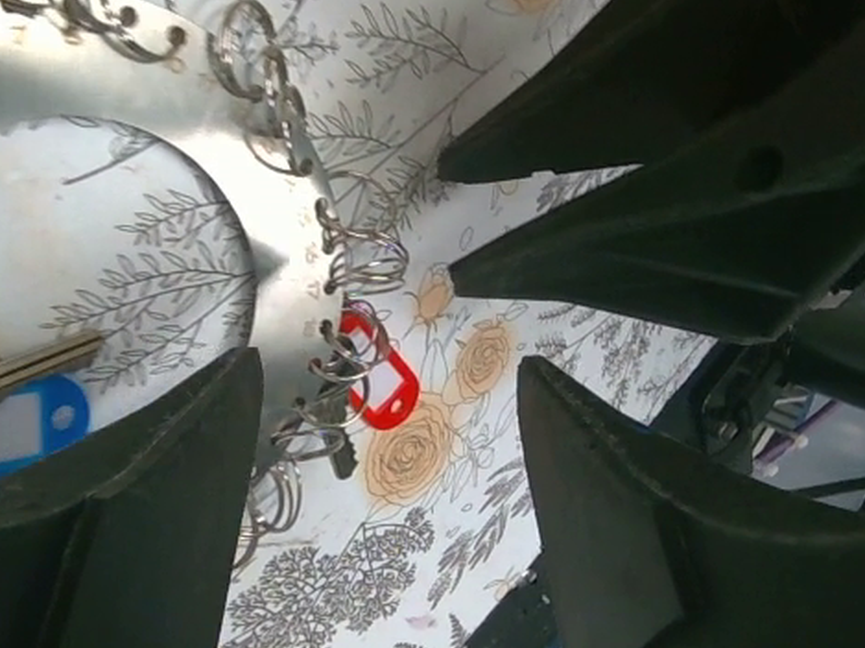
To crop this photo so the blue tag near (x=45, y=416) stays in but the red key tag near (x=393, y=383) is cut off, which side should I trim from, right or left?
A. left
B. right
B
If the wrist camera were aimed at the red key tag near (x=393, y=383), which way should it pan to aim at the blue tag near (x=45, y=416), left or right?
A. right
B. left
B
